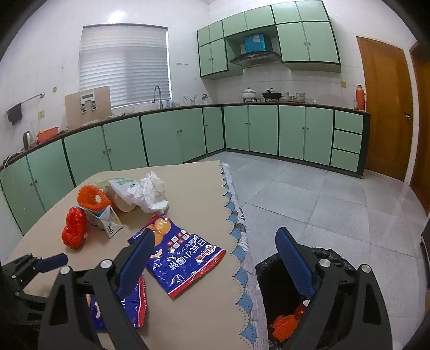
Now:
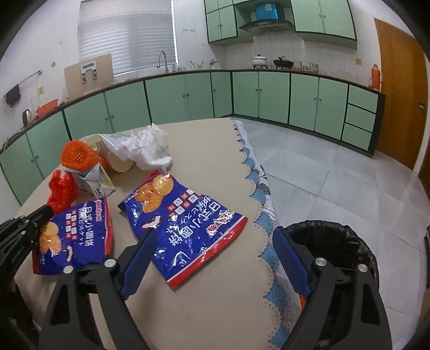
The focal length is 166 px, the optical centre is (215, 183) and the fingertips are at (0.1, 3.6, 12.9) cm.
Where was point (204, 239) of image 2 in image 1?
[194, 265]
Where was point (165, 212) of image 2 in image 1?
[166, 246]
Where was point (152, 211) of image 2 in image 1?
[155, 246]
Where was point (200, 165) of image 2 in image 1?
[191, 209]
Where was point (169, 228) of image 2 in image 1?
[169, 258]
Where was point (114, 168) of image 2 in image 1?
[119, 208]
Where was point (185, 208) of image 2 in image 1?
[180, 244]
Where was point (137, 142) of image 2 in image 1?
[140, 191]
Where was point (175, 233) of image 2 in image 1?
[173, 261]
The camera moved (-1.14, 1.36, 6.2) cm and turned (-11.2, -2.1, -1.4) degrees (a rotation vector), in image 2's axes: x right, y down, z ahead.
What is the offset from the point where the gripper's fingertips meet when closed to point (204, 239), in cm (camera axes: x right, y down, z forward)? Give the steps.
Match in image 1: (194, 265)
Lens distortion: too large to triangulate
Depth: about 13.4 cm
Right of the camera: about -0.9 cm
Down from the camera: about 4.7 cm
Offset = (right, down, depth) - fingertips = (-0.9, 4.7, 13.4) - (0.1, 3.6, 12.9) = (-1.0, 1.1, 0.5) cm
Between the fingers? maybe
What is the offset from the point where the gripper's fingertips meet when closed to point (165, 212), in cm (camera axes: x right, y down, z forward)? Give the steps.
Match in image 1: (166, 246)
Lens distortion: small
Without the rotation = (166, 246) rotated by (11.2, 2.1, 1.4) degrees = (174, 210)
Disparity in x = 174 - 165 = 9 px, too small to triangulate
Depth: about 15.6 cm
Right of the camera: about -4.9 cm
Down from the camera: about 2.8 cm
Offset = (right, down, depth) - fingertips = (-4.9, 2.8, 15.6) - (0.1, 3.6, 12.9) = (-5.0, -0.8, 2.7) cm
Between the fingers? no
